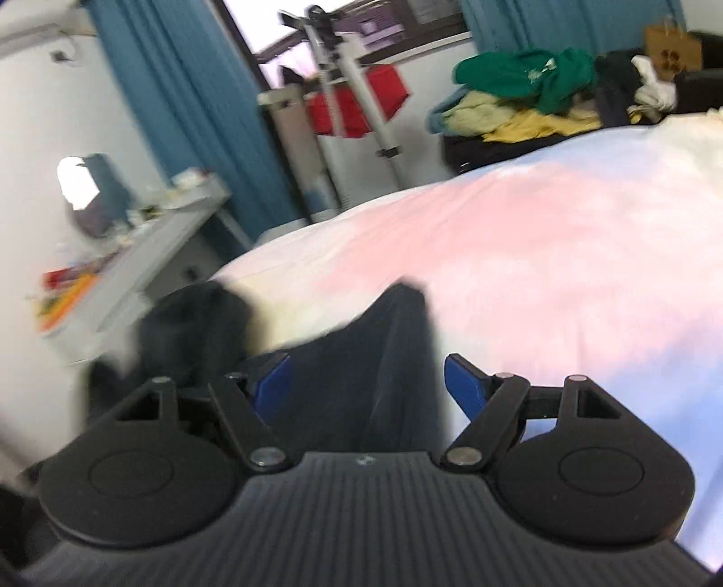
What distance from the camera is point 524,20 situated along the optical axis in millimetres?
1012

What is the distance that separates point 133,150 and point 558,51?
241.3 centimetres

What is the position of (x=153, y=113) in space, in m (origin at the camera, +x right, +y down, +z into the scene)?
(-1.331, -1.088, 1.576)

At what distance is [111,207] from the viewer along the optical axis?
142.1 cm

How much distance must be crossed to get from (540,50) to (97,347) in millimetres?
2144

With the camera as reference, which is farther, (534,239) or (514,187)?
(514,187)

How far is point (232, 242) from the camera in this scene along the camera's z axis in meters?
2.03

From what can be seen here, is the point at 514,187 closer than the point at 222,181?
Yes

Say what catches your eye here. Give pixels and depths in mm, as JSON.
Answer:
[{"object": "bed", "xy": [565, 253], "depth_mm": 293}]

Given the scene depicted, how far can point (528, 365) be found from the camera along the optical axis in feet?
0.76

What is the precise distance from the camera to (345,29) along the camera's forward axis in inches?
55.30

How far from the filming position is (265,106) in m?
0.84

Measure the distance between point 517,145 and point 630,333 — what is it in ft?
3.39

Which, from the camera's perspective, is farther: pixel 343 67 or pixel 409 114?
pixel 409 114

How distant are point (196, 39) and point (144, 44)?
413 mm

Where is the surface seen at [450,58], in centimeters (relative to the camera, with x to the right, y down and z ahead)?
(39.6, -109.3, 130.0)

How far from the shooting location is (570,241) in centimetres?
30.0

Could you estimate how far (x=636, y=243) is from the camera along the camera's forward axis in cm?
25.2
